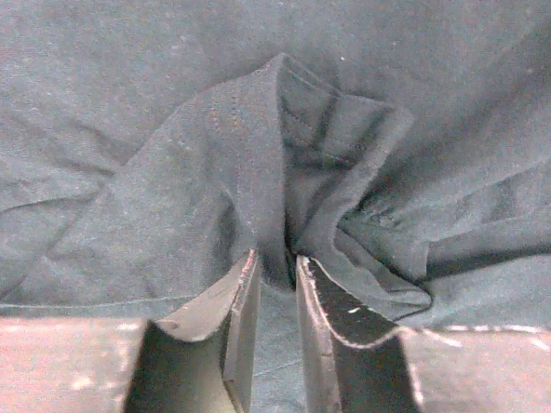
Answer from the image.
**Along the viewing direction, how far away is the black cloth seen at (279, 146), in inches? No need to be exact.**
5 inches

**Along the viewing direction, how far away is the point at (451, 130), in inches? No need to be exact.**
5 inches

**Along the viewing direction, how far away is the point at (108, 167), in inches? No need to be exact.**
6 inches

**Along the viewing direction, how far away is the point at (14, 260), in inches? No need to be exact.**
7 inches

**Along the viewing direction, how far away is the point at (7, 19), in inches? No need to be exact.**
6 inches

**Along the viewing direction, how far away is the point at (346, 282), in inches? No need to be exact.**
6 inches

